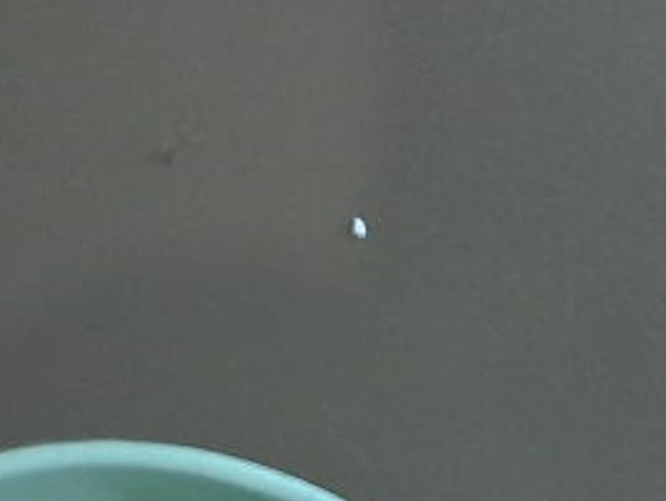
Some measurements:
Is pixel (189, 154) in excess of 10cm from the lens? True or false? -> True.
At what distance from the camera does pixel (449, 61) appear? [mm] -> Approximately 200mm.
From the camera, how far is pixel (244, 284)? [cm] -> Approximately 20.5cm.
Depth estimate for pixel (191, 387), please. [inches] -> Approximately 8.1in.
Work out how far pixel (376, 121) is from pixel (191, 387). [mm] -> Approximately 56mm.
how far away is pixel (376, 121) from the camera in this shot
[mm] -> Approximately 202mm.
